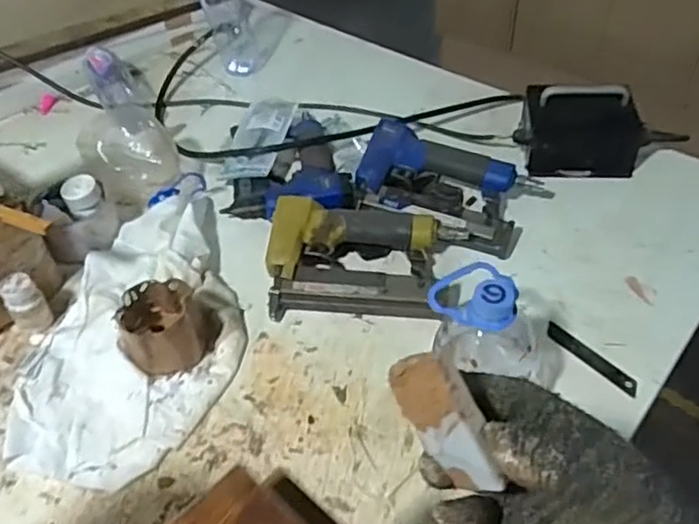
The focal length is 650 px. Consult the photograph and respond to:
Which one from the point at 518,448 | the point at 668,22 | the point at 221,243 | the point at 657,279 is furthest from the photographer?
the point at 668,22

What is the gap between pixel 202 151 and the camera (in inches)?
34.21

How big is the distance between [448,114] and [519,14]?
0.895 m

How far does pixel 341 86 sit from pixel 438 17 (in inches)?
33.22

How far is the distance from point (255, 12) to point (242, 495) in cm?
99.1

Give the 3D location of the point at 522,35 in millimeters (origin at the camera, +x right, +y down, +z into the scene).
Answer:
(442, -579, 1648)

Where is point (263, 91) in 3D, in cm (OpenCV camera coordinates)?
(-13.3, -26.3, 100.9)

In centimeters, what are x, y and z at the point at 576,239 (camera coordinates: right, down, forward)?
(25.4, -2.5, 71.9)

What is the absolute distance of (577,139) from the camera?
784 millimetres

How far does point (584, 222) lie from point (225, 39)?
64.3cm

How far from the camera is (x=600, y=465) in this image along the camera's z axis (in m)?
0.278

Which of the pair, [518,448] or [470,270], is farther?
[470,270]

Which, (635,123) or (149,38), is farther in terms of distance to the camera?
(149,38)

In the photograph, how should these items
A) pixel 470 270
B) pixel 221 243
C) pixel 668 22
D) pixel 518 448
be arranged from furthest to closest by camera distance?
pixel 668 22, pixel 221 243, pixel 470 270, pixel 518 448

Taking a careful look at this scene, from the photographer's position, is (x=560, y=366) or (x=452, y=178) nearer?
(x=560, y=366)

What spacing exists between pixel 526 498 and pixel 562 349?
31.2 centimetres

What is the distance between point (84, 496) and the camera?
0.539 metres

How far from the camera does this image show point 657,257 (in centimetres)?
69.8

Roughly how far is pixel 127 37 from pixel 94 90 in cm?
11.1

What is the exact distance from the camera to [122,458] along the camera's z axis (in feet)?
1.822

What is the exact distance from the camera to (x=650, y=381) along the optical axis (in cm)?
57.5

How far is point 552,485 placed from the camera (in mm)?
280

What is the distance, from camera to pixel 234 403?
0.590 meters
